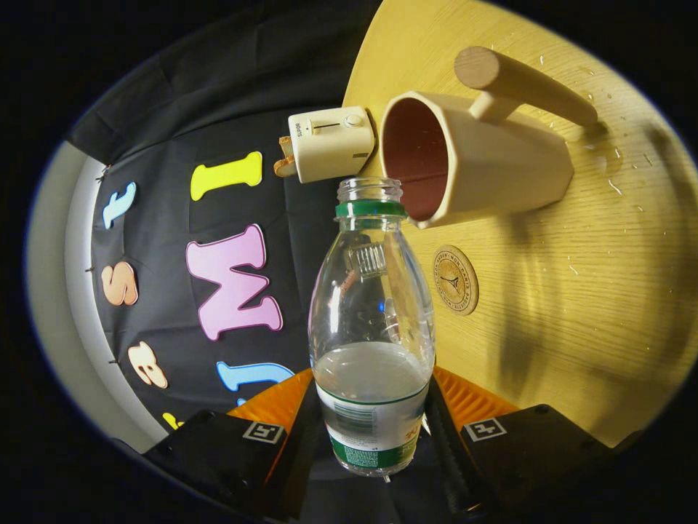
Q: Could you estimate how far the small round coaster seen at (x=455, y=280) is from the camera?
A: 281 mm
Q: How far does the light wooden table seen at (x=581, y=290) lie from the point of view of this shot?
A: 108 mm
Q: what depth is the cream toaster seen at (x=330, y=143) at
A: 372 mm
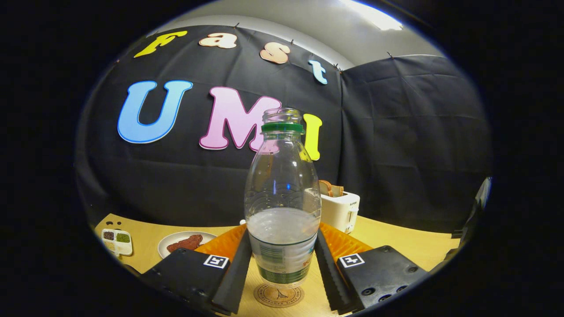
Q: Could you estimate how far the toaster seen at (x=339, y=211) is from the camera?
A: 389 mm
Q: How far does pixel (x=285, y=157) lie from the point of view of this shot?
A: 95 mm
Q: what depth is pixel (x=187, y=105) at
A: 396 mm
